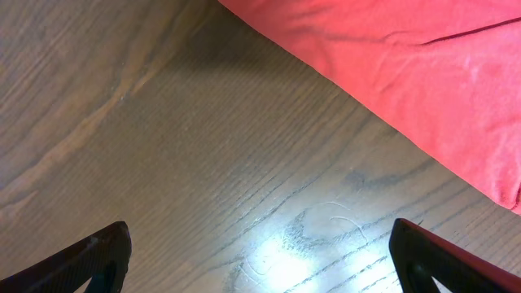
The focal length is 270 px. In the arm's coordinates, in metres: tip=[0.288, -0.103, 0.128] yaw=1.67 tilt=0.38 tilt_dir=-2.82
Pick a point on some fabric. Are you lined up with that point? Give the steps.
Fabric: pixel (420, 56)
Spot straight below the gripper: (272, 175)
Offset right in the image ≈ 0.118 m
Offset up in the image ≈ 0.100 m
Image right, in the arm's axes = (cos(yaw), sin(yaw)) = (cos(1.67), sin(1.67)) = (-0.099, 0.995)
Image up, in the arm's axes = (-sin(yaw), cos(yaw)) = (-0.995, -0.099)
Move = offset right · image right + offset up · image up = 0.118 · (-0.099, 0.995) + 0.100 · (-0.995, -0.099) = (-0.111, 0.108) m
New position = tip + move = (0.288, -0.103) + (-0.111, 0.108) = (0.177, 0.005) m
Distance to move = √((-0.111)² + 0.108²) = 0.155 m
Lined up (within 0.02 m)? 0.155 ≥ 0.02, so no
